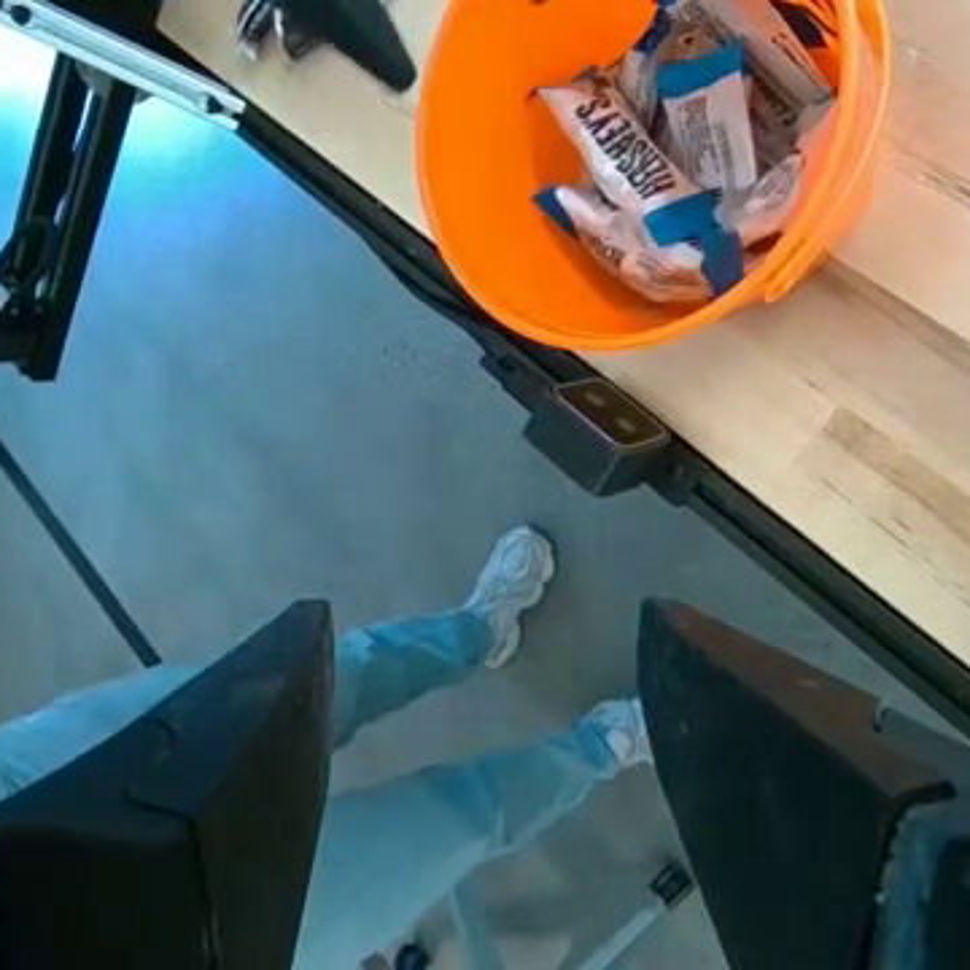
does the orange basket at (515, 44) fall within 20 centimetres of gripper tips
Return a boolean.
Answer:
False
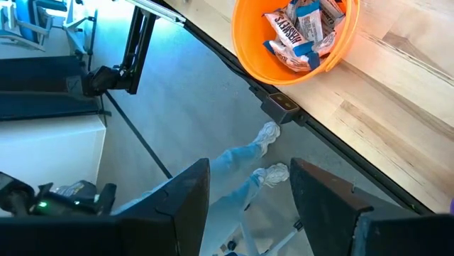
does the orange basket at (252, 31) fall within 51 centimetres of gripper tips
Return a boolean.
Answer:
True
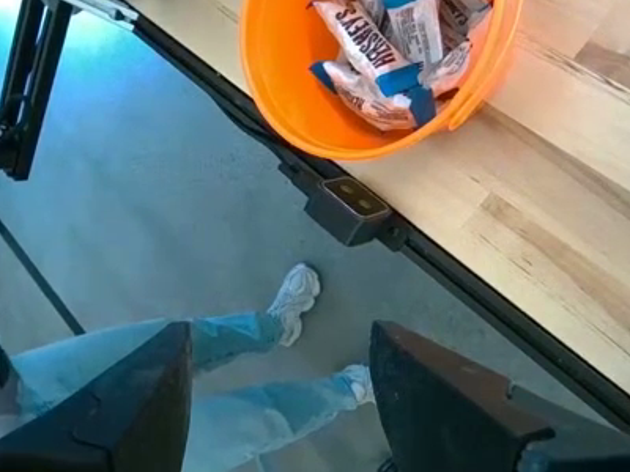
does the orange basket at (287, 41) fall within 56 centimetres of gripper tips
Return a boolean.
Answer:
True
